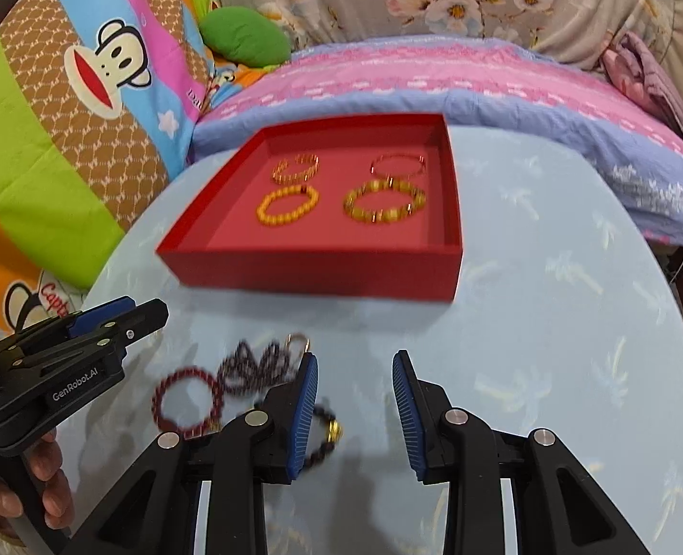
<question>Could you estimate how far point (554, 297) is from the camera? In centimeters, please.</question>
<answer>18 centimeters</answer>
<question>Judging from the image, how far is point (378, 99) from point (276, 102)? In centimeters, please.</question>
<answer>20 centimeters</answer>
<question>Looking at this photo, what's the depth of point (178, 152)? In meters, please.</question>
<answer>0.47 meters</answer>
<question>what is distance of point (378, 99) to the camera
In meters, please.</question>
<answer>0.41 meters</answer>
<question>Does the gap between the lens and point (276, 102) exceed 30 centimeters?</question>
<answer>yep</answer>
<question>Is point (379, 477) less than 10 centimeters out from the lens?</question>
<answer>nope</answer>
